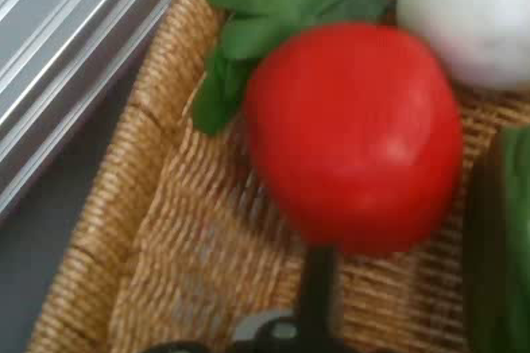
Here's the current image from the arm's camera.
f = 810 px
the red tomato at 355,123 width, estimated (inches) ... 2.6
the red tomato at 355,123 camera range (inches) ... 9.4
